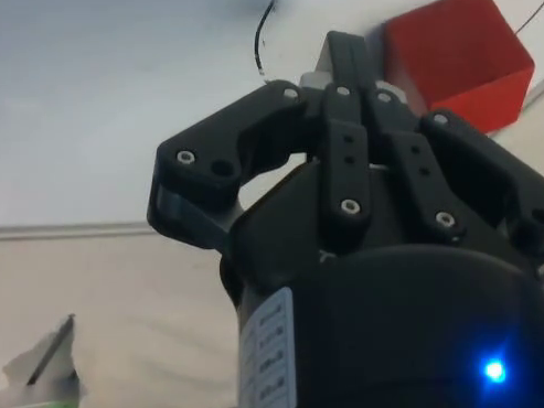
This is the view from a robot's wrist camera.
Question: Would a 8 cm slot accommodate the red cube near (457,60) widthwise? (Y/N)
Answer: Y

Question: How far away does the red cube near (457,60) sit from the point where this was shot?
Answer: 29.0 cm

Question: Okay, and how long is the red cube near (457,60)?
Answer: 6.9 cm

